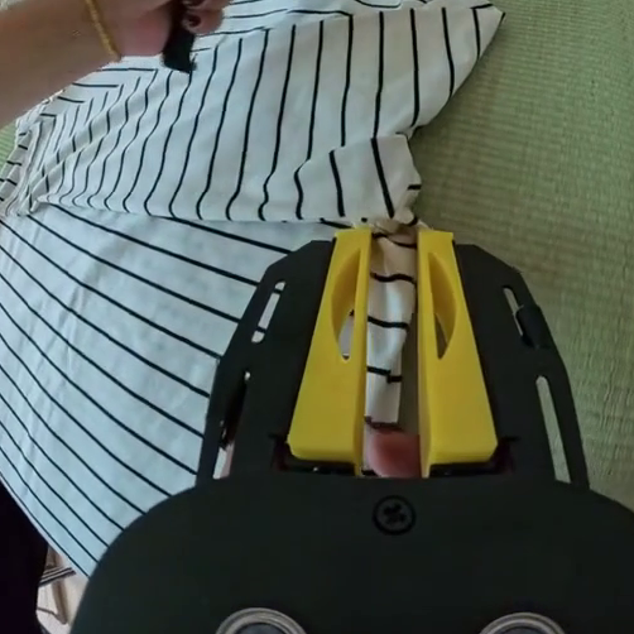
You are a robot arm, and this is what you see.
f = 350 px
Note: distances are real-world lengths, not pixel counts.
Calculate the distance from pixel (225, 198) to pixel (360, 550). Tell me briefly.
22.9 cm or so.
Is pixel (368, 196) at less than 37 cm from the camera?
Yes.
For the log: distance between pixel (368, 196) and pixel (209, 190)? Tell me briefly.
Straight line: 12.0 cm.
